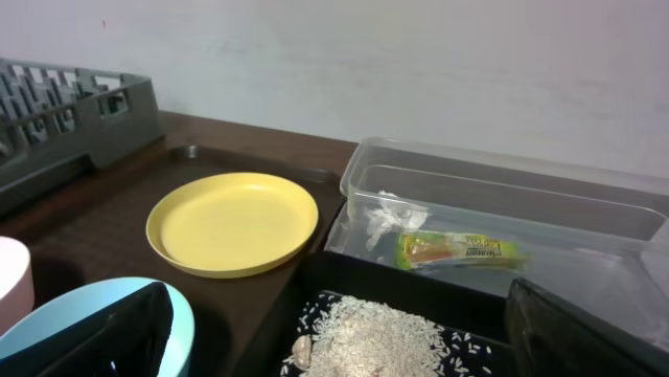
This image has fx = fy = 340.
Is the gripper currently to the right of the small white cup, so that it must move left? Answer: Yes
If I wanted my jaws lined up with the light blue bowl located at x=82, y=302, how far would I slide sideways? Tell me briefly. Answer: 18 centimetres to the left or so.
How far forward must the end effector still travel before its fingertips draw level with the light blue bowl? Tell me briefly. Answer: 11 centimetres more.
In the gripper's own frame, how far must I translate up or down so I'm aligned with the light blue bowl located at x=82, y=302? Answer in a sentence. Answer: Move the gripper 10 centimetres down.
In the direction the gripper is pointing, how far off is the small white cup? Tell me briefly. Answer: Close to 13 centimetres.
